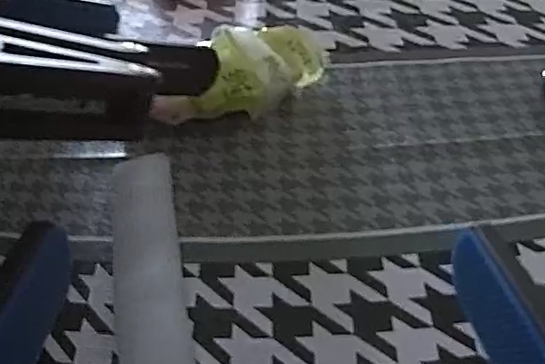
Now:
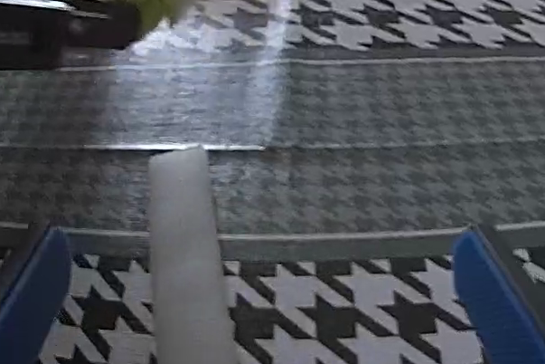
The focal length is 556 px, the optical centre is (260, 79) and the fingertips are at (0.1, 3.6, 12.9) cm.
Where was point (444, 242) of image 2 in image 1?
[401, 241]
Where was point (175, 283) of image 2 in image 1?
[136, 285]
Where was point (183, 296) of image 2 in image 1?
[144, 297]
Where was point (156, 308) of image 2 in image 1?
[118, 309]
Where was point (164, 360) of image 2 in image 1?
[124, 359]
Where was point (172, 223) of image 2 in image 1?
[134, 227]
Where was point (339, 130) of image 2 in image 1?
[299, 135]
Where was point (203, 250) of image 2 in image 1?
[164, 253]
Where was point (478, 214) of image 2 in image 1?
[436, 213]
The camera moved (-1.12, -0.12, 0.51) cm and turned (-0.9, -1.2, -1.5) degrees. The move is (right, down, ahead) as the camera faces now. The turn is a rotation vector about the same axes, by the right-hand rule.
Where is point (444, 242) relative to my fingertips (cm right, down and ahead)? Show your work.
Match in image 1: (401, 241)
Lens distortion: too large to triangulate
Depth by eye ≈ 17.4 cm
Right of the camera ≈ 6.2 cm
Down from the camera ≈ 5.5 cm
Offset = (right, down, depth) − fingertips = (6.2, 5.5, 17.4) − (0.1, 3.6, 12.9) = (6.1, 1.9, 4.5) cm
If I closed now, would that point be between the fingertips? no
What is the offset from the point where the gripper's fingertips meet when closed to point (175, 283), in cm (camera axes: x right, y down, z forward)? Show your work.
Match in image 1: (136, 285)
Lens distortion: too large to triangulate
Depth by eye ≈ 15.9 cm
Right of the camera ≈ -2.6 cm
Down from the camera ≈ 6.2 cm
Offset = (right, down, depth) − fingertips = (-2.6, 6.2, 15.9) − (0.1, 3.6, 12.9) = (-2.7, 2.6, 3.0) cm
If I closed now, would that point be between the fingertips? no
